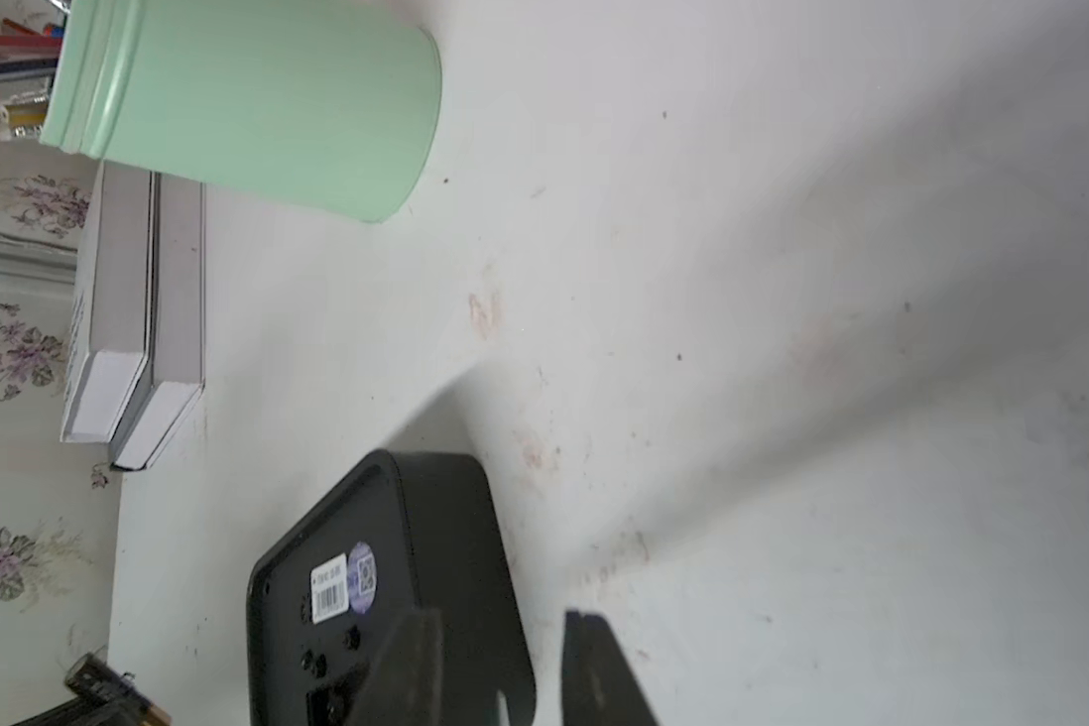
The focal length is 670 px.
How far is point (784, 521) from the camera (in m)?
0.168
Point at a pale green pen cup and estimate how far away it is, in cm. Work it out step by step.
Pixel: (236, 76)
Opposite edges: (71, 12), (439, 98)
Size in pixels = √((439 − 71)² + (98 − 12)²) = 378 px
Physical size ≈ 15.5 cm
Depth = focal length × physical size ÷ size in pixels = 670 × 15.5 ÷ 378 = 27.5 cm
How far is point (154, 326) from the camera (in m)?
0.575
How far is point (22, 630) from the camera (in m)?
0.688
